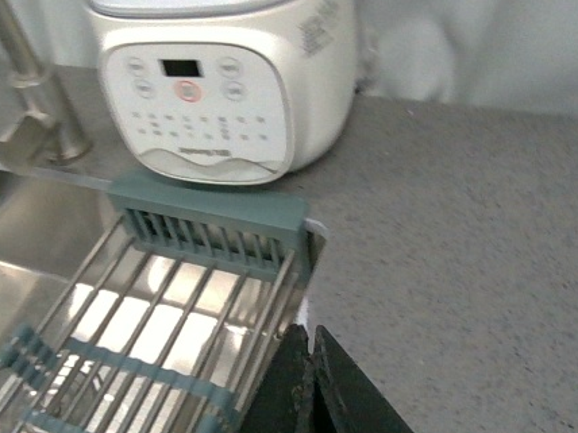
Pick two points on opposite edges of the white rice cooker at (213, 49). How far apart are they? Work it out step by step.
Physical span ≈ 20.7 cm
Endpoints: (99, 49), (357, 49)
Span in the image = 357 − 99 = 258 px
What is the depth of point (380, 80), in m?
0.568
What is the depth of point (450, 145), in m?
0.475
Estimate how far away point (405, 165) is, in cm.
46.8
